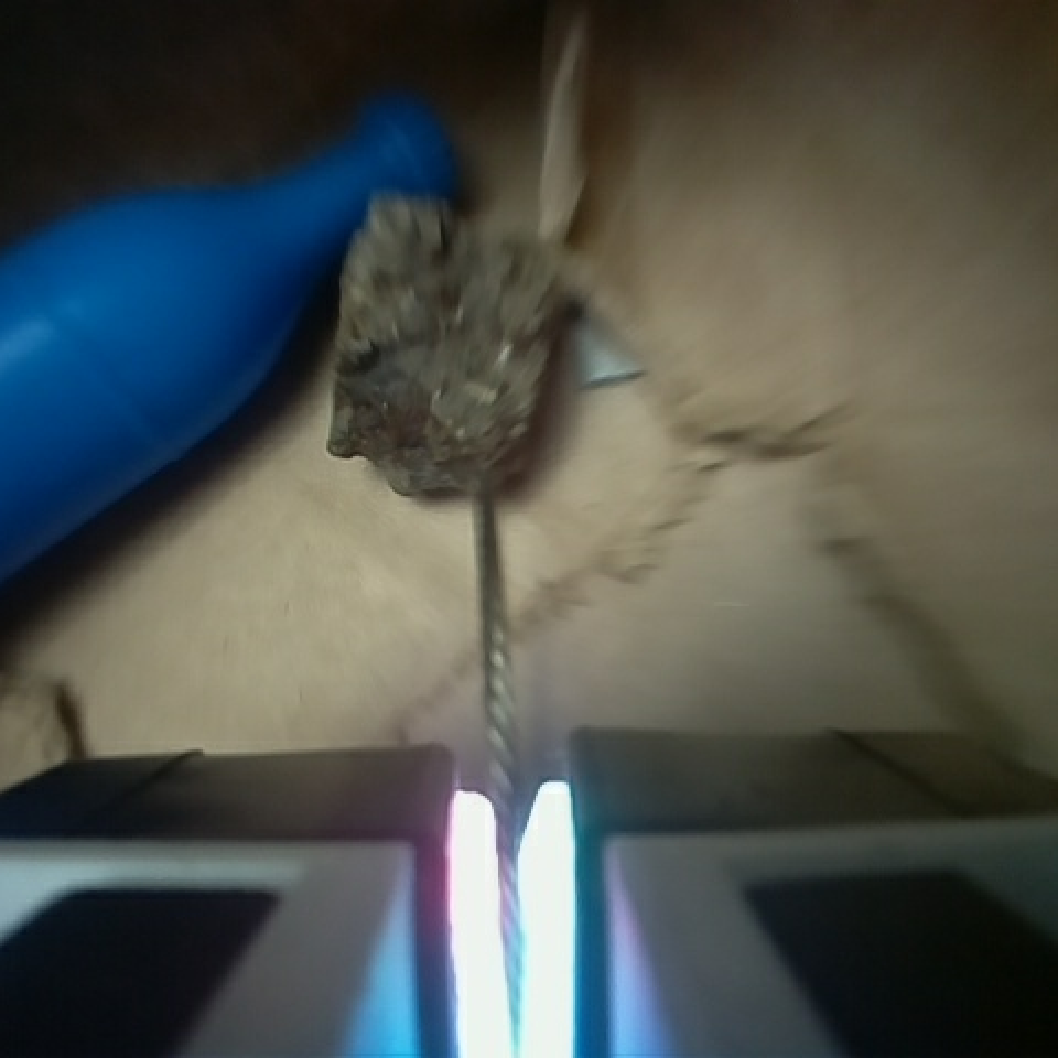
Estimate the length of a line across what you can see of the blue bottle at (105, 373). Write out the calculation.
True size ≈ 3.1 cm
Edge pixels: (15, 247), (168, 460)
Size in pixels = √((168 − 15)² + (460 − 247)²) = 262 px
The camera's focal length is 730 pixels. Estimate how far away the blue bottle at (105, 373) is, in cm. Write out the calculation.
Depth = focal length × true size / size in pixels = 730 × 3.1 / 262 = 8.6 cm
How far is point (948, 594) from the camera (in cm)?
9.5
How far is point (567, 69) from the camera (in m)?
0.088
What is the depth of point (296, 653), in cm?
10.2
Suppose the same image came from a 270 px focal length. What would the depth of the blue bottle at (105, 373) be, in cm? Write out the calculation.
Depth = focal length × true size / size in pixels = 270 × 3.1 / 262 = 3.2 cm
